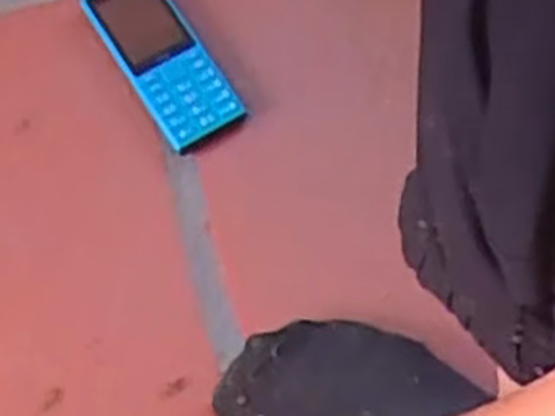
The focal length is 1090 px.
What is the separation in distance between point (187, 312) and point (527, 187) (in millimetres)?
394

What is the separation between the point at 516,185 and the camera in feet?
0.887

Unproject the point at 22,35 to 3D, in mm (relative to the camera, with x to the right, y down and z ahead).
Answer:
(-163, -110, 683)

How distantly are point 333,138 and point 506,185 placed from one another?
40.5cm

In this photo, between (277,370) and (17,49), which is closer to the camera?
(277,370)

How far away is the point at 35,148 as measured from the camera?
2.195ft

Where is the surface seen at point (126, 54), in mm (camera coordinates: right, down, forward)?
(-95, -97, 682)

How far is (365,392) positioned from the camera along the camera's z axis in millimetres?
581

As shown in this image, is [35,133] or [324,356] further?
[35,133]

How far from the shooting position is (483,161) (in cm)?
27.6

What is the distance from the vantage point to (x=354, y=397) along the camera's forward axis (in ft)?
1.902

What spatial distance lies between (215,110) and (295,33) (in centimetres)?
8.0

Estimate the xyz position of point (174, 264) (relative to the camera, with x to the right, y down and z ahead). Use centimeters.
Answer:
(-6.2, 3.4, 65.0)

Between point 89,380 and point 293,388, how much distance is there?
12.2cm

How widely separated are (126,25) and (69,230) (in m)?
0.136

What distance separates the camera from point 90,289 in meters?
0.644

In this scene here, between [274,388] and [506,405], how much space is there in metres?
0.319

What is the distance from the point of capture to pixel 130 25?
684 mm

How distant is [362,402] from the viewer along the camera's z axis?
0.576 meters

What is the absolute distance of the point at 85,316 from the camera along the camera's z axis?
2.086 ft
